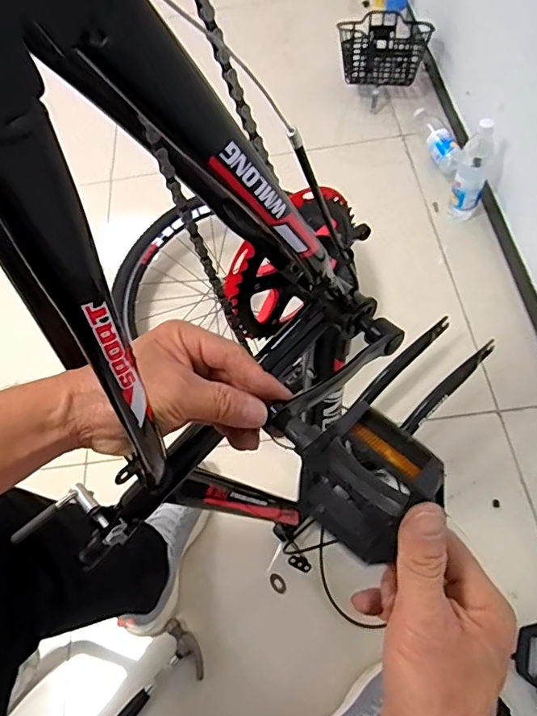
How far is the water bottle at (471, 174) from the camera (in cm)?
110.7
